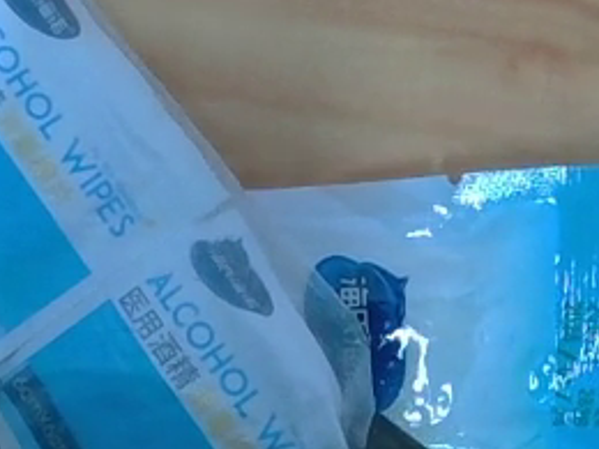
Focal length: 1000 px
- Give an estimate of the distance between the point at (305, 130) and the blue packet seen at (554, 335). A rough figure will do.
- 5 centimetres.
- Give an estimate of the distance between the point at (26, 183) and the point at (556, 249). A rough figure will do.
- 8 centimetres.
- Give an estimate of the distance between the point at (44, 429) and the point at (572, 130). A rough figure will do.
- 9 centimetres.
